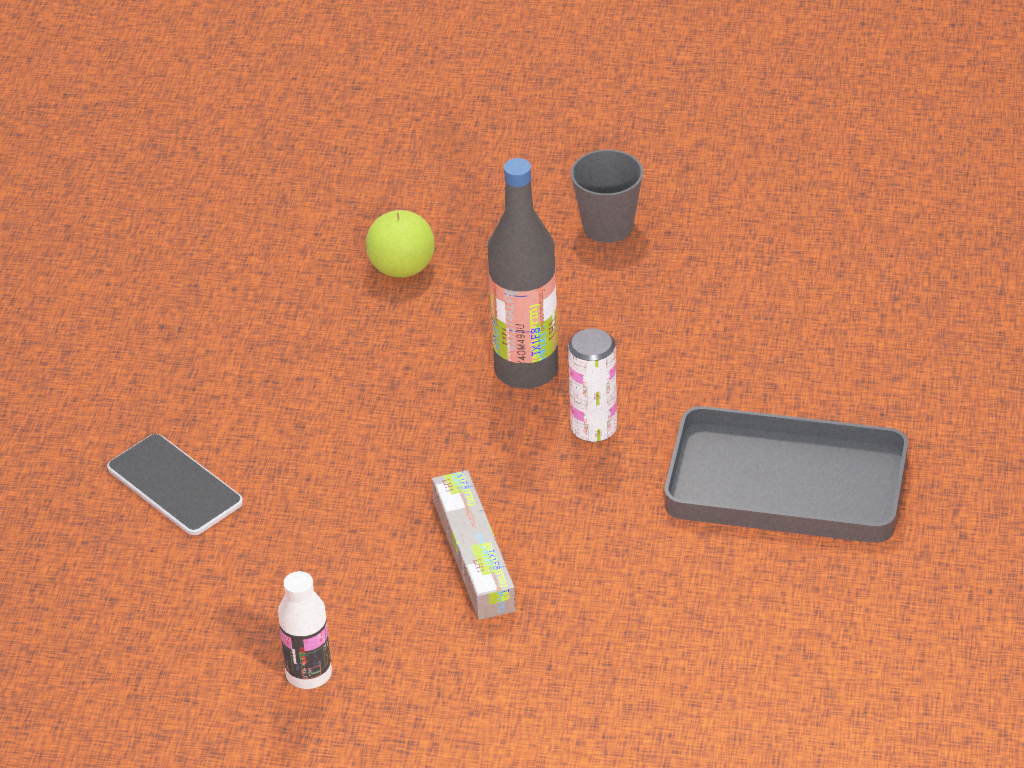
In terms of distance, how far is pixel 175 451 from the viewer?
3.64m

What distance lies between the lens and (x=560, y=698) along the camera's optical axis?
10.991 ft

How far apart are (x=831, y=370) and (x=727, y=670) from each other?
488 millimetres

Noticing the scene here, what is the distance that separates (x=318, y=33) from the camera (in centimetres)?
423.2

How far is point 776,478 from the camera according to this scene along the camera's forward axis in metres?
3.58

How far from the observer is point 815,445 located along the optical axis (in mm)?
3614

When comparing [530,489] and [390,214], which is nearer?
[530,489]

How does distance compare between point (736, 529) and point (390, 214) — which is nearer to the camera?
point (736, 529)

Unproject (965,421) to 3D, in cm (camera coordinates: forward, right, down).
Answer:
(363.8, 51.9, 4.3)

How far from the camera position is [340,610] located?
11.336 feet

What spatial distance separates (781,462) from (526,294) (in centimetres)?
34.6

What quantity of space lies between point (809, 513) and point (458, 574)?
0.40m

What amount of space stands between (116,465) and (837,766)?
0.91m

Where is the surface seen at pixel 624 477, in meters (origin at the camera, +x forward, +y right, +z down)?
(3.591, 0.127, 0.106)

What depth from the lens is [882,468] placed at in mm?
3582

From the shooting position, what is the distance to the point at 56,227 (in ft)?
12.97

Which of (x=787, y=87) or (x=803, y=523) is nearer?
(x=803, y=523)

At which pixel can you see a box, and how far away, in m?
[473, 545], 3.466 m

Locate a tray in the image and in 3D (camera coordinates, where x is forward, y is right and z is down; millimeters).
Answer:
(787, 474), at (3581, 311, 102)
